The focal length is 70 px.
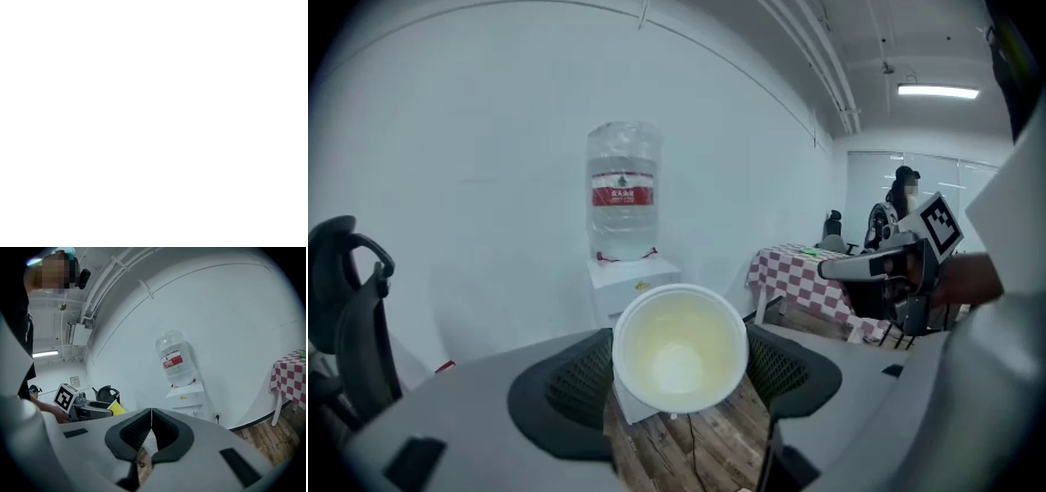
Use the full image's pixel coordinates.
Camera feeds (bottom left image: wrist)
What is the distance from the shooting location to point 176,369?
0.519 metres

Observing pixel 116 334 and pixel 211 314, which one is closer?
pixel 211 314

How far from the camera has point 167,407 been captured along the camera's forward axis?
870 mm

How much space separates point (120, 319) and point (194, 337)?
1237 millimetres

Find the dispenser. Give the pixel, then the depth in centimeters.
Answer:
(186,395), 46.2 centimeters

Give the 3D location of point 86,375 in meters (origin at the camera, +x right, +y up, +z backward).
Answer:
(-3.130, -0.264, -2.661)

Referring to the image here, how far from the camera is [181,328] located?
65.9cm

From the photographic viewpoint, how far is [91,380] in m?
2.416

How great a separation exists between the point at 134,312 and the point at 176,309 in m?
0.636

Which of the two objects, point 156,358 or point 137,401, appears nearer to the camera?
point 156,358

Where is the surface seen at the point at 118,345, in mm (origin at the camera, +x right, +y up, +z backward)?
(-609, 433, -1171)

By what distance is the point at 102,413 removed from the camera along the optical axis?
16.7 centimetres

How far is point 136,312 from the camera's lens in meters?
0.895

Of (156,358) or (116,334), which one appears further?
(116,334)

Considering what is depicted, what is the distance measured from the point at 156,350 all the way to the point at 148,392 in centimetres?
60.5

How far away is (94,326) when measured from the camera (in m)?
1.572

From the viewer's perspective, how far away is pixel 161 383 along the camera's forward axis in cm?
86.4

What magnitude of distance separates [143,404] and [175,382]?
2.431 ft
